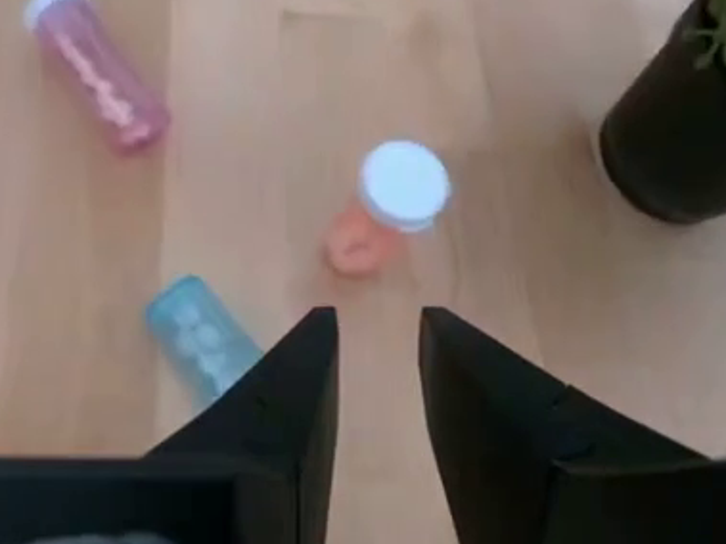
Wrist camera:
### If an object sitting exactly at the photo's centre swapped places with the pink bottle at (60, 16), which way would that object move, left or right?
left

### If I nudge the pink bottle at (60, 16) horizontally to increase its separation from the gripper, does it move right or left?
left

